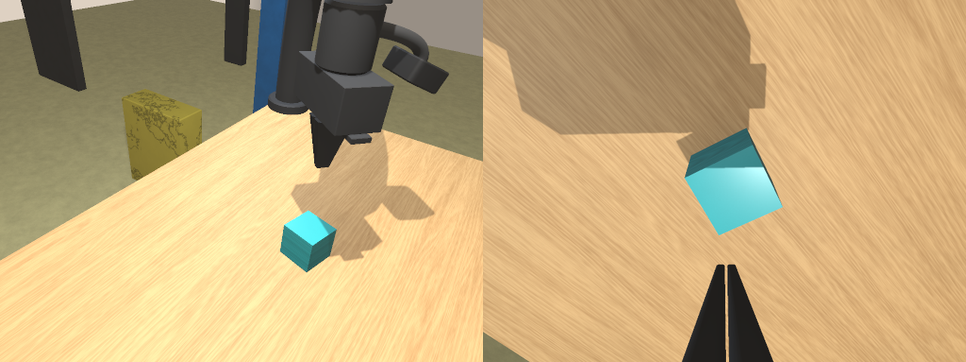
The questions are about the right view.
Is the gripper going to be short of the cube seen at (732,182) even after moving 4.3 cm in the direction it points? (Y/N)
Y.
